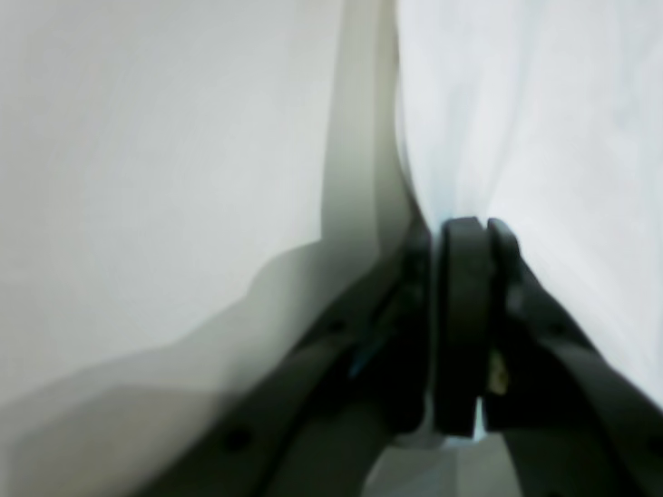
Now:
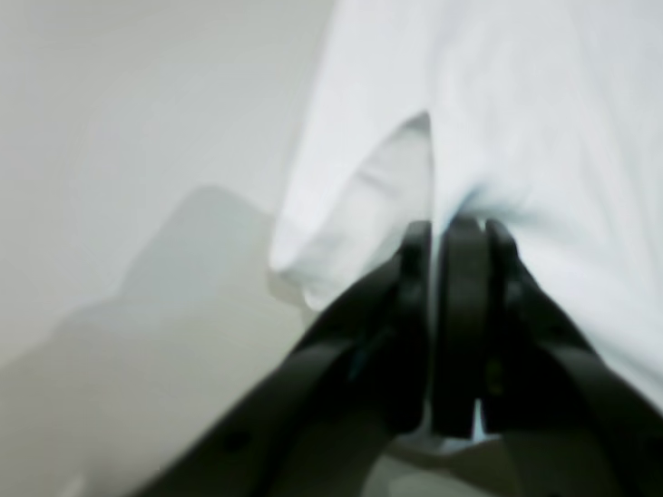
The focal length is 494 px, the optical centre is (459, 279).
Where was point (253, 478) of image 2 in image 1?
on the gripper
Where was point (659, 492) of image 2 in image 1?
on the gripper
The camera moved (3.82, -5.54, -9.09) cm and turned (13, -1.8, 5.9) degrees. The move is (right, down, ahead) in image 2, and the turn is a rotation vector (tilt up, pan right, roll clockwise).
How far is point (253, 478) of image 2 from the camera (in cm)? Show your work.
Same point in image 1: it moves with the camera, so can't triangulate
Depth by eye: about 5.6 cm
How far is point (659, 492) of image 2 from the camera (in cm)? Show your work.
Same point in image 1: it moves with the camera, so can't triangulate
Depth by eye: about 5.6 cm
